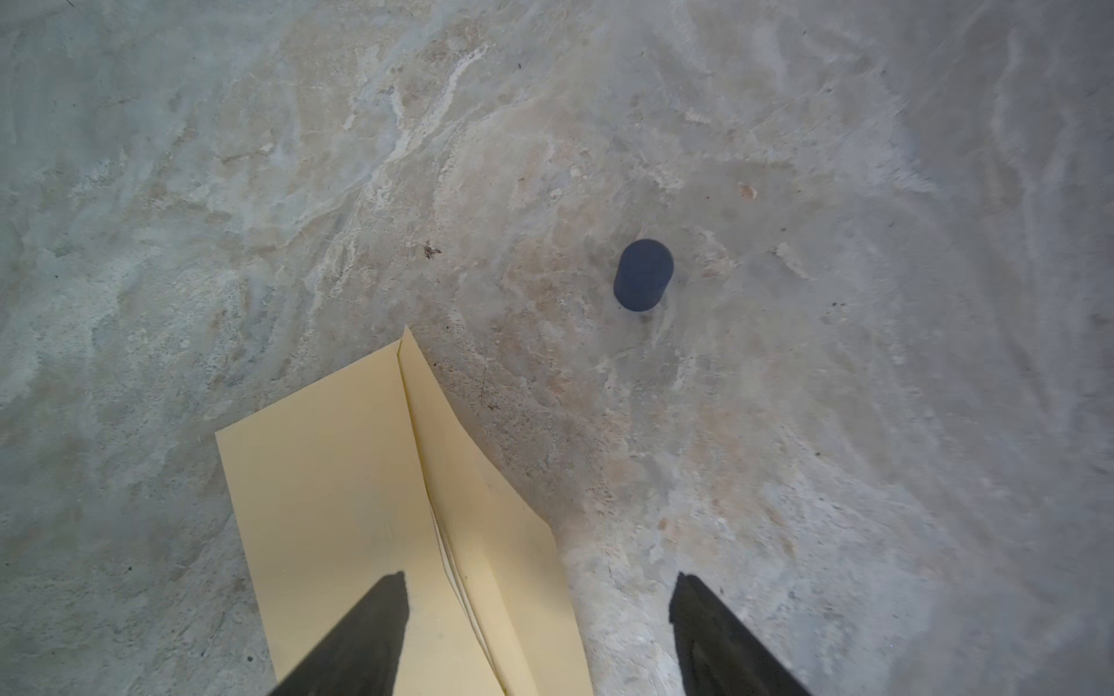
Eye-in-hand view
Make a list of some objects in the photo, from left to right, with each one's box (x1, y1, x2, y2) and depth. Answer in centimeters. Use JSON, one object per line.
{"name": "yellow paper envelope", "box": [217, 330, 591, 696], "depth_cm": 19.7}
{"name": "dark blue cylinder", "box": [614, 239, 674, 311], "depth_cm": 18.0}

